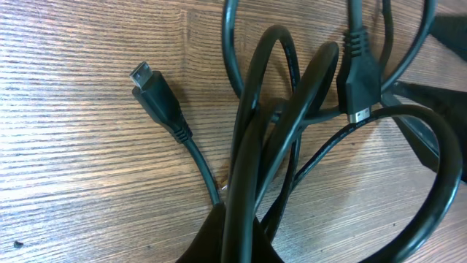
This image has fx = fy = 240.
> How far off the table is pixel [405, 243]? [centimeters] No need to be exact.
10
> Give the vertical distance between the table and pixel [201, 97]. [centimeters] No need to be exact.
0
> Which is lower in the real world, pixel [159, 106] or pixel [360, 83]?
pixel [159, 106]
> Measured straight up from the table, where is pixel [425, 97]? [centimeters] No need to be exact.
4
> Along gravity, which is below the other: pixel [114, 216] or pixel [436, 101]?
pixel [114, 216]
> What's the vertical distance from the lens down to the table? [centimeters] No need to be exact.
14
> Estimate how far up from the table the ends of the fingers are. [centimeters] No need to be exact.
6
